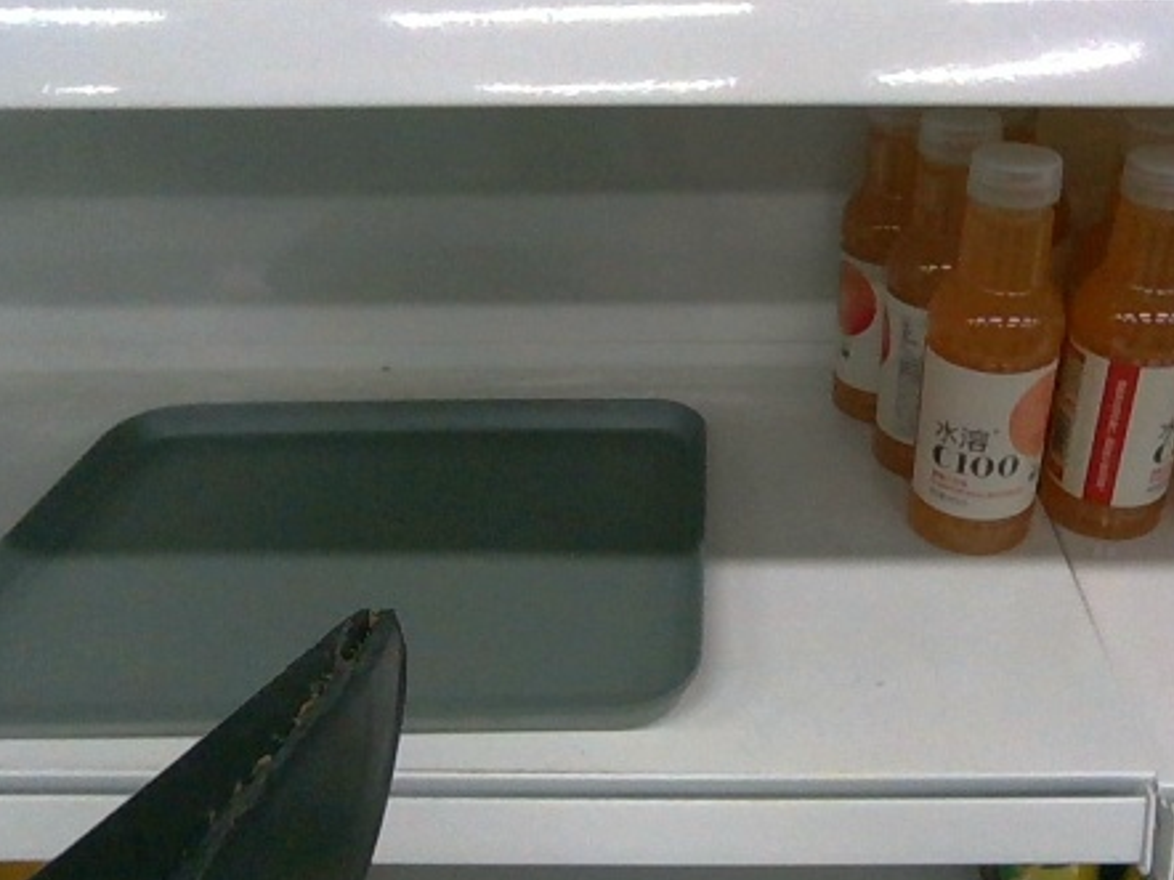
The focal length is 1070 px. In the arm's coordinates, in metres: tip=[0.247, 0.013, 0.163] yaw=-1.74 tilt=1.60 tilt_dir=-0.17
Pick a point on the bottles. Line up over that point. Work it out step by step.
Bottles: pixel (1138, 365)
Where the gripper would land: below the image
Error right in the image: about 0.177 m
Error up in the image: about 0.364 m
Image right, in the arm's axes = (cos(yaw), sin(yaw)) = (cos(-1.74), sin(-1.74)) = (-0.168, -0.986)
Image up, in the arm's axes = (-sin(yaw), cos(yaw)) = (0.986, -0.168)
Move = error right * image right + error up * image up = 0.177 * (-0.168, -0.986) + 0.364 * (0.986, -0.168) = (0.329, -0.236) m
Target = tip + move = (0.247, 0.013) + (0.329, -0.236) = (0.576, -0.223) m
Length of the move = sqrt(0.329^2 + (-0.236)^2) = 0.405 m
Lined up to begin with (within 0.02 m)? 0.405 >= 0.02, so no
